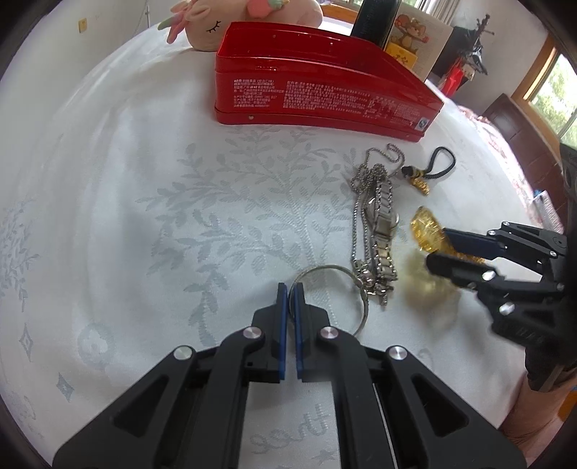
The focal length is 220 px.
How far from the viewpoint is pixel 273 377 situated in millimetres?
67

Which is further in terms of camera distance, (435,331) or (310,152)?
(310,152)

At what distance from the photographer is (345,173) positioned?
17.6 centimetres

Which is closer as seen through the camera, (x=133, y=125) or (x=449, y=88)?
(x=133, y=125)

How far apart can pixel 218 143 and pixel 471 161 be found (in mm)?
376

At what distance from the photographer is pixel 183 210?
0.447 ft

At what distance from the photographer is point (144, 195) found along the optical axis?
0.136 m

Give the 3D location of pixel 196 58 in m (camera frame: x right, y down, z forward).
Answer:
(-0.156, -0.302, 0.257)

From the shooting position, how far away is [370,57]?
0.278 metres

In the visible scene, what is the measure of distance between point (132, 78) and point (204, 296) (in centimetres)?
37.0

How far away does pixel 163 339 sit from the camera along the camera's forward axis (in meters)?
0.100

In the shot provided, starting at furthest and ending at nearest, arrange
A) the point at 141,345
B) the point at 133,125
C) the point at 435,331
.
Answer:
the point at 133,125 > the point at 435,331 > the point at 141,345

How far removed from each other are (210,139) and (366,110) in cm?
15.2

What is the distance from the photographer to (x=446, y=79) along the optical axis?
1393 millimetres

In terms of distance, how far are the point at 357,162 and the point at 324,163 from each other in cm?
3.4

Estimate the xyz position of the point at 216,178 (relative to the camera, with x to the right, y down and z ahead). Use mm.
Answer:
(-53, -43, 152)

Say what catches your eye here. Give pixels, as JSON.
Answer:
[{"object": "ring", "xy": [335, 285]}]

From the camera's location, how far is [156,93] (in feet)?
0.645
